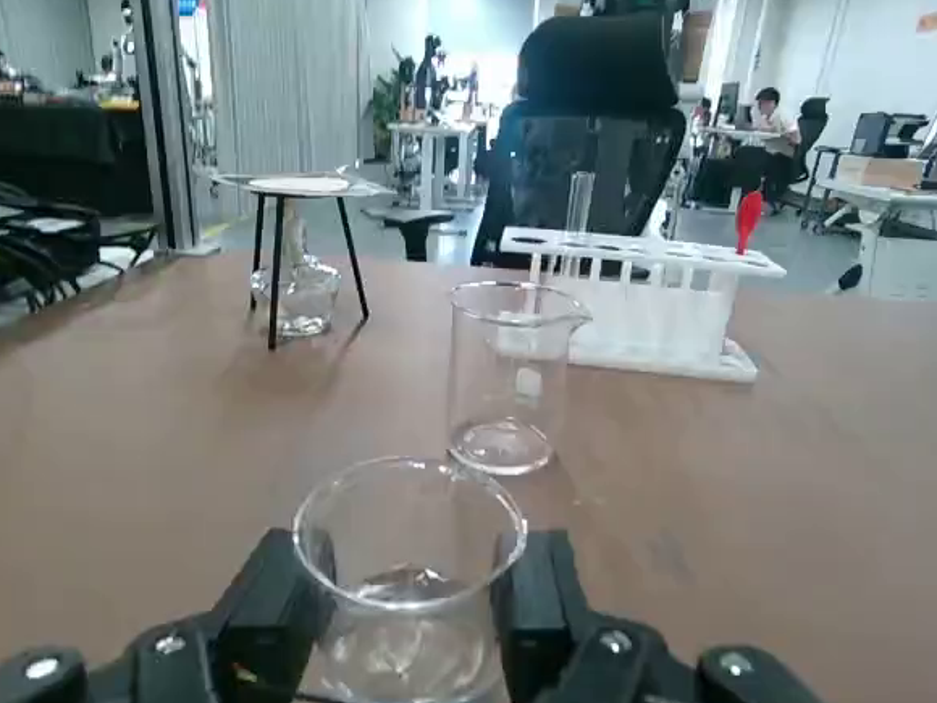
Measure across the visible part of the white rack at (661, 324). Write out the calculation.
Physical span ≈ 11.0 cm
Opposite edges: (631, 368), (645, 238)
Span in pixels = √((645 − 631)² + (368 − 238)²) = 131 px
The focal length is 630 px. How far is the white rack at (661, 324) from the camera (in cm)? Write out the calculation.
Distance from the camera = focal length × physical span ÷ span in pixels = 630 × 11.0 ÷ 131 = 52.9 cm
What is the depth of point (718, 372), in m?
0.52
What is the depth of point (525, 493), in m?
0.35
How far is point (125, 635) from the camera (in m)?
0.24
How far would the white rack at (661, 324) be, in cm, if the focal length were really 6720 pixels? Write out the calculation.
Distance from the camera = focal length × physical span ÷ span in pixels = 6720 × 11.0 ÷ 131 = 564.3 cm
